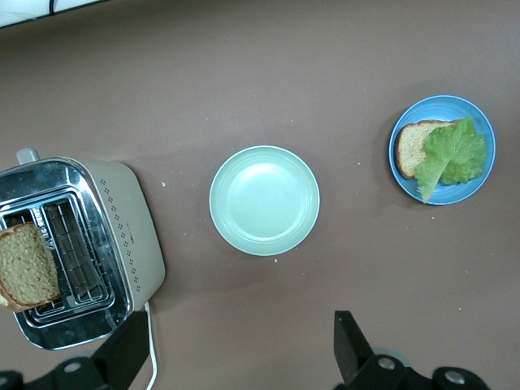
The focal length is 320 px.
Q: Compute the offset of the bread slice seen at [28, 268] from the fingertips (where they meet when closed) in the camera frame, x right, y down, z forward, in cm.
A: (-28.8, 2.7, 23.2)
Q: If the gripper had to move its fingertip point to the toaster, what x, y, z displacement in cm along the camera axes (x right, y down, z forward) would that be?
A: (-21.6, -5.1, 24.0)
